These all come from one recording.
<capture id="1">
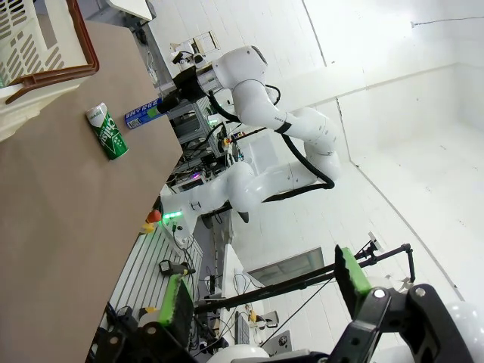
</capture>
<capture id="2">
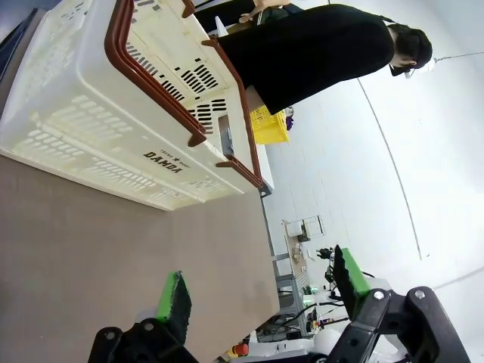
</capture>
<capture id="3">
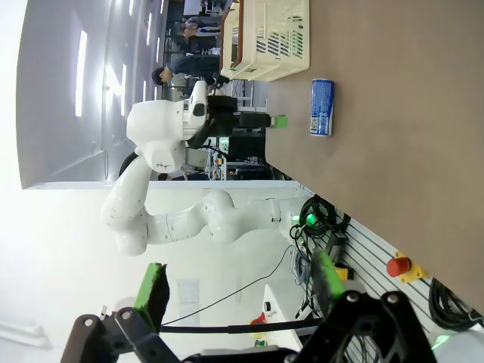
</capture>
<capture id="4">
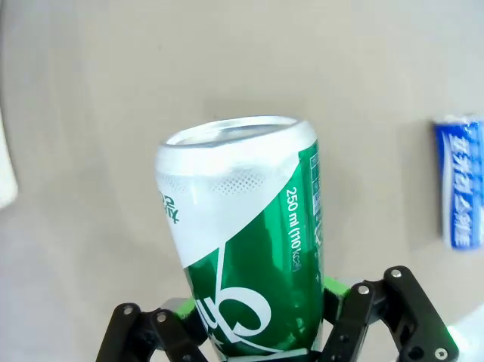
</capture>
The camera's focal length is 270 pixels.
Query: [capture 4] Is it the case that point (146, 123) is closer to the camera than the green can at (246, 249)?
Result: No
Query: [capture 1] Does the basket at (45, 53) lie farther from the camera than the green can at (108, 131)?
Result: No
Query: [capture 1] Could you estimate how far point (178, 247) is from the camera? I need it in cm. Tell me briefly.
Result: Maybe 107.8cm.
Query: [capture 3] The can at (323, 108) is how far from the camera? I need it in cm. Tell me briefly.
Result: 59.1cm.
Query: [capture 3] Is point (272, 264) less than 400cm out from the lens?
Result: Yes
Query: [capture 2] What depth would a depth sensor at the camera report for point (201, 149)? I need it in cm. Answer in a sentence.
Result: It's roughly 31.0cm from the lens.
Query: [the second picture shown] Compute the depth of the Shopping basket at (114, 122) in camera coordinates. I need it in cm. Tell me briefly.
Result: Roughly 23.2cm.
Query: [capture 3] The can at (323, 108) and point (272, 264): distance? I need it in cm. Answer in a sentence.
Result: The distance is about 171.8cm.
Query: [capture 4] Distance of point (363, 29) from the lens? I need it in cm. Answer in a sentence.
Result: I'd estimate 20.5cm.
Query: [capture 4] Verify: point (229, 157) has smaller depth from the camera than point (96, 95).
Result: Yes
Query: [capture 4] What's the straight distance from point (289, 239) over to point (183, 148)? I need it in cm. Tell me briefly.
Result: Close to 4.2cm.
